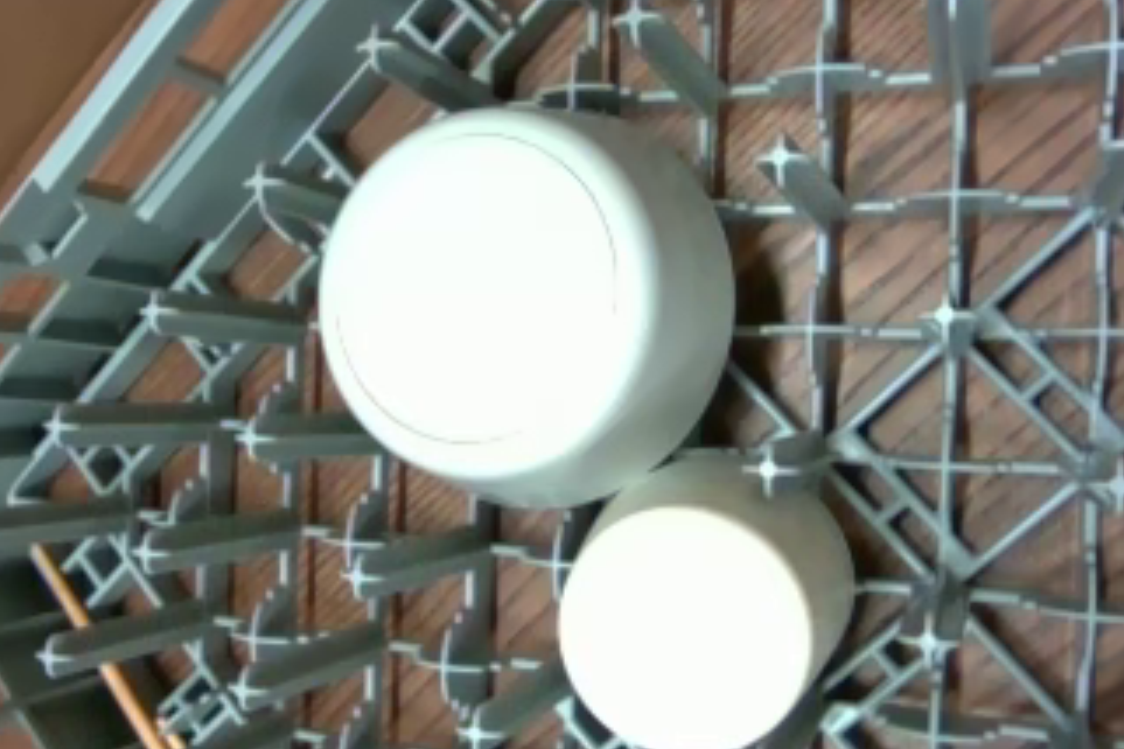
Is the upturned grey-green bowl at (523, 302) too wide for a 10 inches grip? Return JSON.
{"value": false}
Getting the upturned grey-green bowl at (523, 302) to the whitish cup means moving it which way on screen, right or left? Return JSON.
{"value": "right"}
For moving the upturned grey-green bowl at (523, 302) to the whitish cup, state the direction in the image: up or down. Return JSON.
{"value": "down"}
